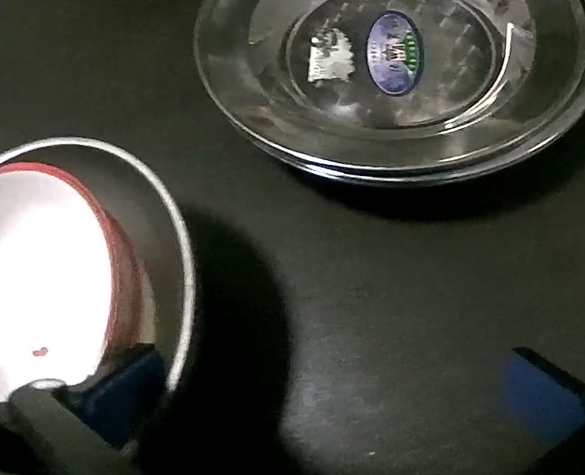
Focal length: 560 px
Say whether point (187, 44) is located less than 60 centimeters from the camera that shot this. Return a boolean.
True
Checking: how far is point (353, 40) from my camera right now?
23.1 centimeters
Let me know the depth of point (445, 63).
21.6 centimeters
Looking from the camera, how much further away is point (452, 67) than point (445, 427)?
4.4 centimeters
For this image, is point (140, 134) less than 38 centimeters away from the camera? Return a boolean.
True
